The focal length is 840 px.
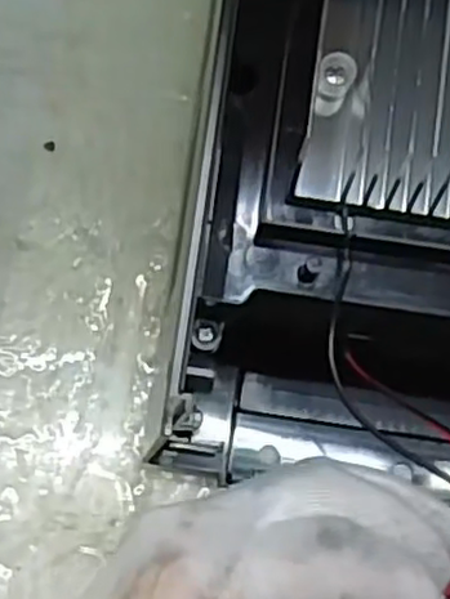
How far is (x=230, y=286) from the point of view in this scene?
0.768ft

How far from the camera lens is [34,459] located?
0.31 metres

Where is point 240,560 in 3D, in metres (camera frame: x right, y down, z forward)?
(0.004, 0.060, 0.190)

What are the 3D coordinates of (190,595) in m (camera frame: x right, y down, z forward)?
(-0.008, 0.068, 0.189)

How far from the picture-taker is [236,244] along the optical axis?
0.24 m

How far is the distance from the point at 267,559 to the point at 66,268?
17.5cm

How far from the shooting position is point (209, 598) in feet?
0.62

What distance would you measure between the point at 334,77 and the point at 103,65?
145 mm

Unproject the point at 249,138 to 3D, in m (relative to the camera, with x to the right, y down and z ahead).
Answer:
(0.006, -0.044, 0.244)

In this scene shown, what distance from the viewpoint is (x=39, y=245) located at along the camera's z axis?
0.33 meters

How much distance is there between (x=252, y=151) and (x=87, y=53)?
0.15 m

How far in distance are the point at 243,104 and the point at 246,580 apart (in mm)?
132

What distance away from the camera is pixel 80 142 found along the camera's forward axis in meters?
0.35

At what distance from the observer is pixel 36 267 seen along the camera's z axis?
33.0 centimetres

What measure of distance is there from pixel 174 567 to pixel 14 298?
161mm

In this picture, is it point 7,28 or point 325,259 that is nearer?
point 325,259

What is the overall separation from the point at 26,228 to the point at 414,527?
19.5 cm

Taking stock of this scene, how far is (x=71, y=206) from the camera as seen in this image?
1.120 ft

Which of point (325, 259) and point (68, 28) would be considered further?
point (68, 28)

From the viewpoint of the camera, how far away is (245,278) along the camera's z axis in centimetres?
23.5
